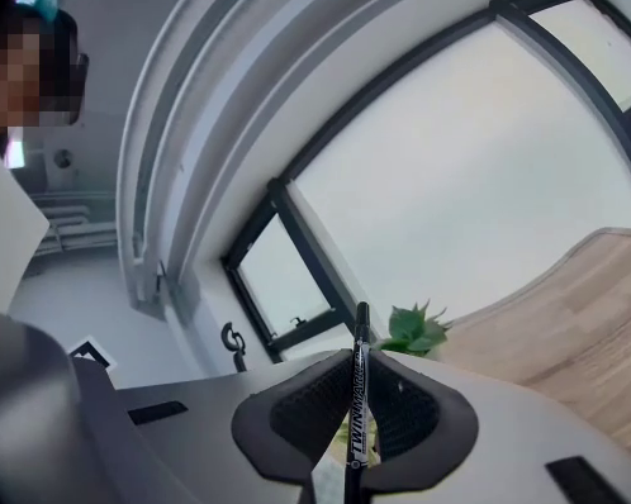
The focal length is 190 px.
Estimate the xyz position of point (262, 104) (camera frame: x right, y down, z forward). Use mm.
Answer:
(-291, -725, 836)

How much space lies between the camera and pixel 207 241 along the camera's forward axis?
137.6 centimetres

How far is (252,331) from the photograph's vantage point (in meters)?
1.535

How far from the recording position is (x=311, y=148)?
3.360ft

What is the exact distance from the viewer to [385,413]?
0.075 meters

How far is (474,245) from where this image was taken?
64.7 cm

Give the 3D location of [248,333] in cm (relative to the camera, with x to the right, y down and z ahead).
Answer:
(-56.0, 65.4, 150.2)

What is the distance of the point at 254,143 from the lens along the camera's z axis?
0.874 meters

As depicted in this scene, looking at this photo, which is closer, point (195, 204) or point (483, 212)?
point (483, 212)

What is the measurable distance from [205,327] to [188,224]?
0.901 meters

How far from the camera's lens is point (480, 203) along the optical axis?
61.0 cm

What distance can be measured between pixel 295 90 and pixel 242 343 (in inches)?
55.13

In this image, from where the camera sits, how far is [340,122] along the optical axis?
909mm

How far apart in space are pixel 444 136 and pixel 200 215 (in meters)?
1.554

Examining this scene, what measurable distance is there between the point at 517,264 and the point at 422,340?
2.466 ft

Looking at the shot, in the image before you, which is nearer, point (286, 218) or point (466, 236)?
point (466, 236)

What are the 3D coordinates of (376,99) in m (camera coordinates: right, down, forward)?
(0.279, -0.801, 0.810)

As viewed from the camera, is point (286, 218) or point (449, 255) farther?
point (286, 218)

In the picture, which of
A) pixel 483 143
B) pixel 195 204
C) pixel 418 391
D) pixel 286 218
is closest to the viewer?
pixel 418 391

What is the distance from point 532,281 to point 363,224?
77.2cm

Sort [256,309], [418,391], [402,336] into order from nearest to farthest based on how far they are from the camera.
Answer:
1. [418,391]
2. [402,336]
3. [256,309]

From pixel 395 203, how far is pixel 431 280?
0.413 meters

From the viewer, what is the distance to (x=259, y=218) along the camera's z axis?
52.91 inches
